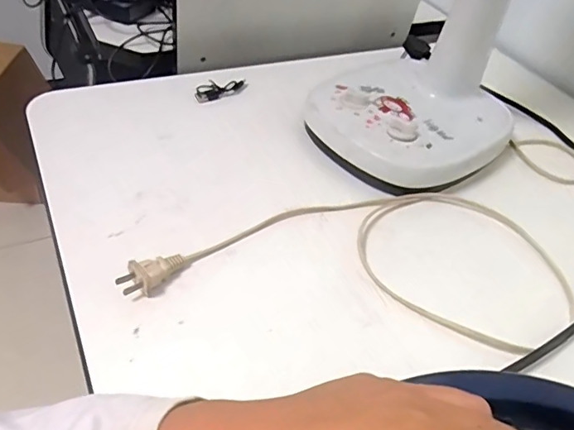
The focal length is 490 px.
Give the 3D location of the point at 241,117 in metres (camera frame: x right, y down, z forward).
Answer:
(-0.052, -0.112, 0.567)

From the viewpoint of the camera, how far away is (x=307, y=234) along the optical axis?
0.455 meters

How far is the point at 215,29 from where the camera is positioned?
66.1 cm

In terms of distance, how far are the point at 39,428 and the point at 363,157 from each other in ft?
1.215

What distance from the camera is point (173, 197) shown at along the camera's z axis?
1.542 ft

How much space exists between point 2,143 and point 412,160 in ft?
3.999

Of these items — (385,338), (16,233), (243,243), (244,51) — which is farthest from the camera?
(16,233)

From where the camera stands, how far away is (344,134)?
510 millimetres

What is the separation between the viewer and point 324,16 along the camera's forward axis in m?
0.731

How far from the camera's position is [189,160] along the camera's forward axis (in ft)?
1.659

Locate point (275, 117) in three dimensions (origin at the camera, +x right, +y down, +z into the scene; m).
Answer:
(-0.013, -0.112, 0.564)

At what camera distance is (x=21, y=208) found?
1.344 m

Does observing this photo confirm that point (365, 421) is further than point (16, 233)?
No

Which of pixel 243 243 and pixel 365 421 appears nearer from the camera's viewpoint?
pixel 365 421

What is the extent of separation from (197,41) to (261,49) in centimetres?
10.6

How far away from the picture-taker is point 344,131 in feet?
1.689

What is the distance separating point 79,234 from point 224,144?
188 millimetres

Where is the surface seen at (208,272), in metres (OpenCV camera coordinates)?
(-0.065, 0.047, 0.405)

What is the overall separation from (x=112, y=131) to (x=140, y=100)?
0.057 meters

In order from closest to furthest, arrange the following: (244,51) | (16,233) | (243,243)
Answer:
(243,243) < (244,51) < (16,233)

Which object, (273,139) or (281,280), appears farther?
(273,139)

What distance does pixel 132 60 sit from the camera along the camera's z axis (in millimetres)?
659

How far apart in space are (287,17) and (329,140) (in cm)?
28.7
